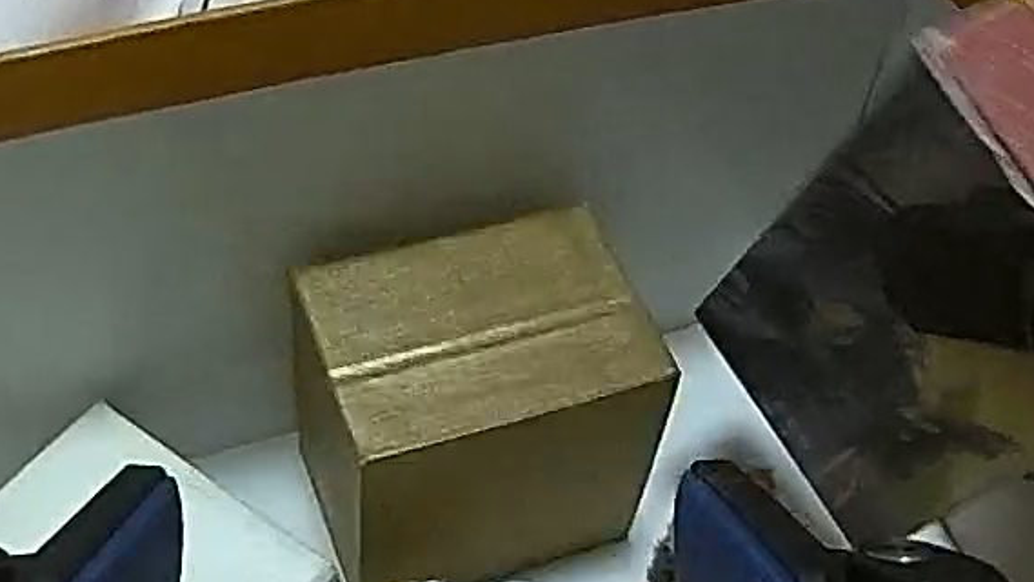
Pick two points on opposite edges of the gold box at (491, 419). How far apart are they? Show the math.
True size: about 6.5 cm
Edge pixels: (449, 237), (526, 567)
Size in pixels = sqrt((526 - 449)^2 + (567 - 237)^2) = 339 px
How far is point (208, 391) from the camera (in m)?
0.26
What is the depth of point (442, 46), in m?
0.23
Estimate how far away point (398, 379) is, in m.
0.23
